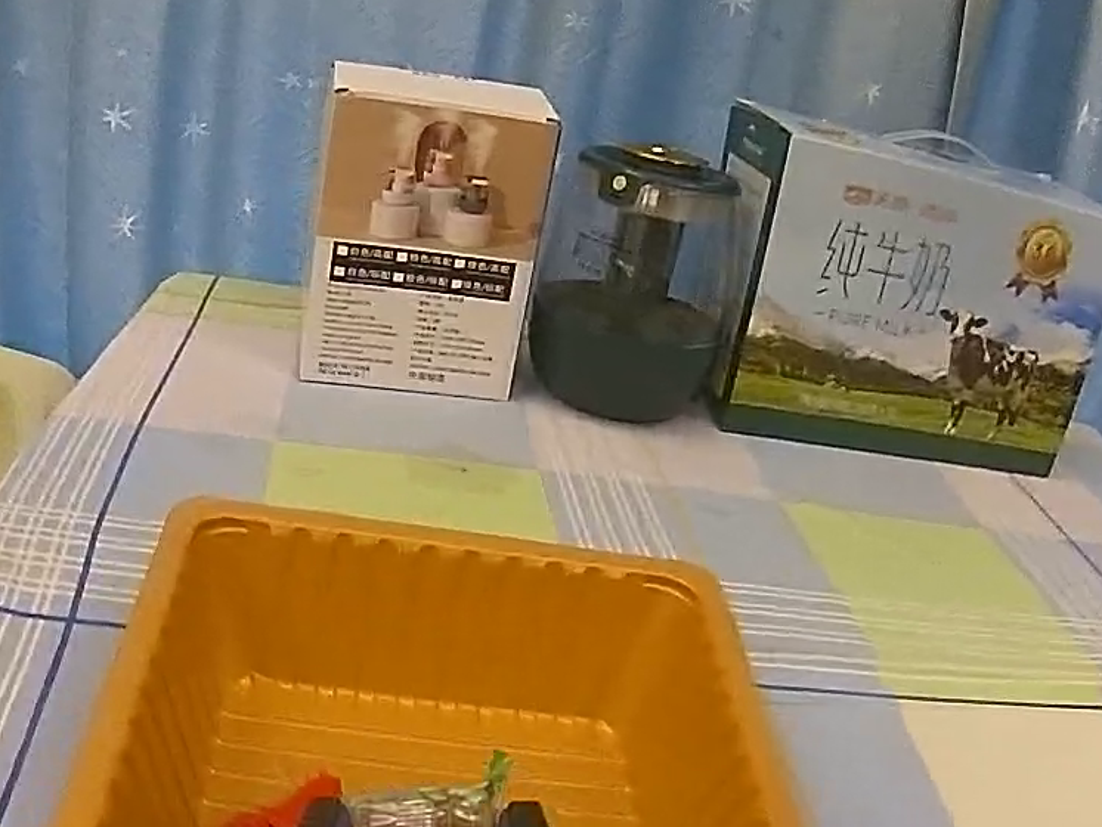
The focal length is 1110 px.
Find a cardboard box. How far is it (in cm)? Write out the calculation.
Pixel: (437, 172)
Edge pixels: (314, 219), (535, 248)
Size in pixels = sqrt((535 - 314)**2 + (248 - 219)**2) = 223 px
Real size ~ 13.3 cm
Depth = focal length * real size / size in pixels = 1110 * 13.3 / 223 = 66.2 cm
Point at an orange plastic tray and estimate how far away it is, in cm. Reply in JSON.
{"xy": [290, 644], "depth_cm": 42.9}
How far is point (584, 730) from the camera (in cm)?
43.8
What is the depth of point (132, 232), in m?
1.075
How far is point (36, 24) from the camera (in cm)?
101.6
